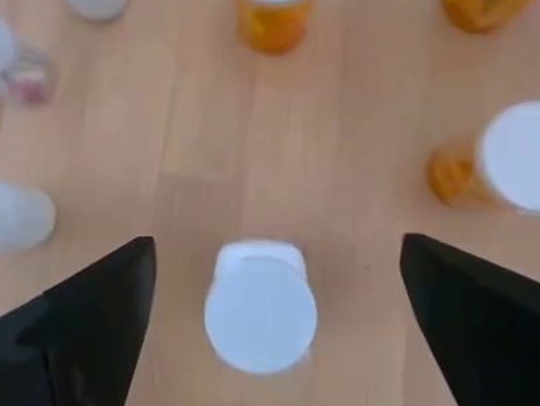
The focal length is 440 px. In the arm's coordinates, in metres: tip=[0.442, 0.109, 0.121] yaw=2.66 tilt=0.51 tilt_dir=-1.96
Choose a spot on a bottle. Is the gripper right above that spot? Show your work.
Bottle: pixel (259, 308)
Where the gripper would land: (280, 255)
Offset right in the picture ≈ -0.007 m
Offset up in the picture ≈ -0.018 m
Picture right, in the arm's axes = (cos(yaw), sin(yaw)) = (cos(2.66), sin(2.66)) = (-0.886, 0.463)
Picture up, in the arm's axes = (-sin(yaw), cos(yaw)) = (-0.463, -0.886)
Move = offset right × picture right + offset up × picture up = -0.007 × (-0.886, 0.463) + (-0.018) × (-0.463, -0.886) = (0.015, 0.013) m
Target = tip + move = (0.442, 0.109) + (0.015, 0.013) = (0.457, 0.122) m
Distance to move = √(0.015² + 0.013²) = 0.01985 m
Lined up (within 0.02 m)? 0.01985 < 0.02, so yes
